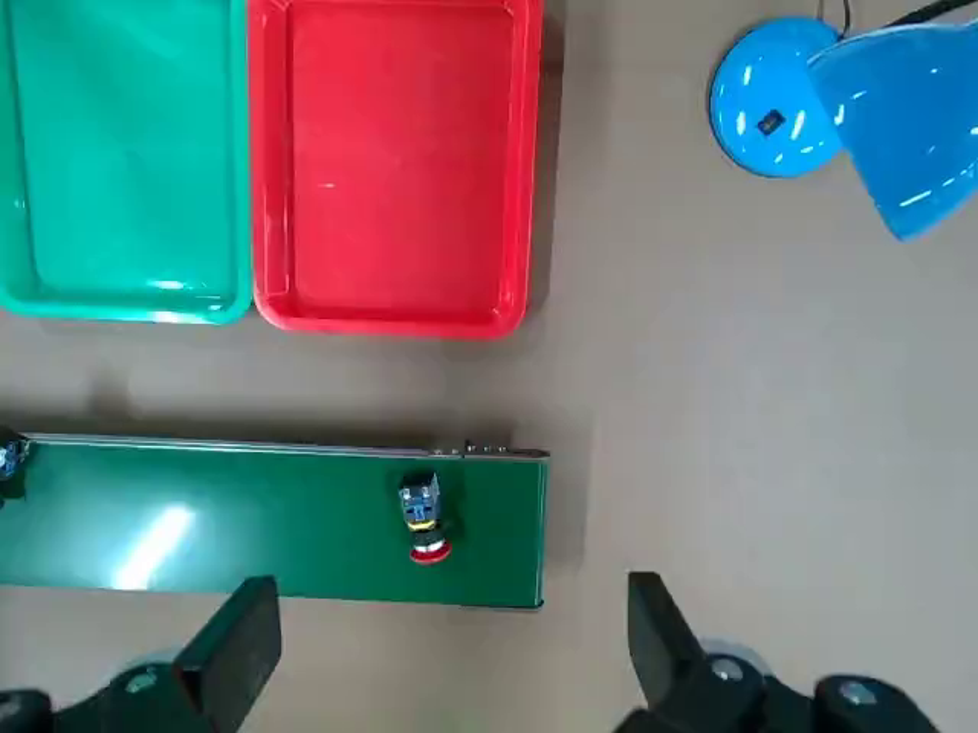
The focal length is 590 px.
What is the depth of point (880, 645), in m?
0.654
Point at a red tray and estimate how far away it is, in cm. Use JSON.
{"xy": [395, 106], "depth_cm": 56.3}
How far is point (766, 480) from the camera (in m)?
0.623
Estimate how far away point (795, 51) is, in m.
0.527
